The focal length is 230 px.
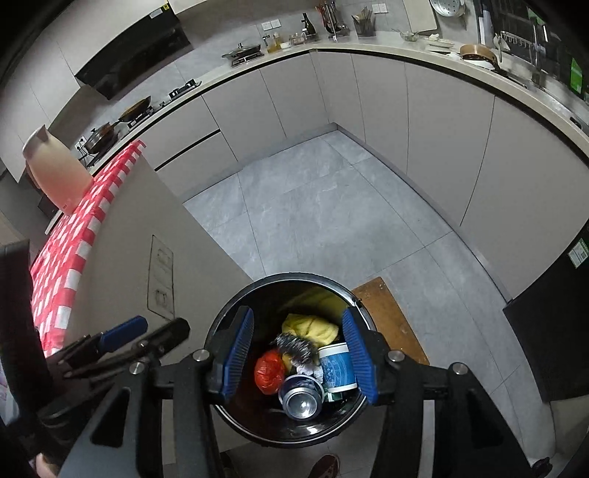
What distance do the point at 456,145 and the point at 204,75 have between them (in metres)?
1.979

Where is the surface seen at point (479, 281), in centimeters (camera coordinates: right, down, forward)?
(86.7, 13.4, 80.4)

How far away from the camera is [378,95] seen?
916 millimetres

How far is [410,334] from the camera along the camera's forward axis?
1.440 ft

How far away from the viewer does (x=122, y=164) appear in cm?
37.6

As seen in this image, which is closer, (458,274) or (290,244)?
(458,274)

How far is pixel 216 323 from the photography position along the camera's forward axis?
317 millimetres

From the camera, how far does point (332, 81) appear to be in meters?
1.230

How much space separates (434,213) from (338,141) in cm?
100.2

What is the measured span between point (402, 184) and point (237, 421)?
1.402 m

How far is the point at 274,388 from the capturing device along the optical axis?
357 millimetres

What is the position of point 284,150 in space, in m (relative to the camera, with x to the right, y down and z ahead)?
(-0.097, -0.873, 1.773)

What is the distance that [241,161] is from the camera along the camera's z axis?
1.727 m

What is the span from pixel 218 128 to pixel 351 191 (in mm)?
1080

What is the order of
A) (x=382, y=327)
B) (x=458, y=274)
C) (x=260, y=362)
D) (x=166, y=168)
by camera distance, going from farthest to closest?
(x=166, y=168), (x=458, y=274), (x=382, y=327), (x=260, y=362)

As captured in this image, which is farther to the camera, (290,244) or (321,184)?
(321,184)

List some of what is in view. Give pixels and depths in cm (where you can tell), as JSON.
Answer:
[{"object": "red-checked cloth", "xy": [85, 235]}, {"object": "brown board", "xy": [390, 320], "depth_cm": 47.0}, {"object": "pale jug", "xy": [55, 173]}]

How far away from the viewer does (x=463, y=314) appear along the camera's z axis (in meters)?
0.765
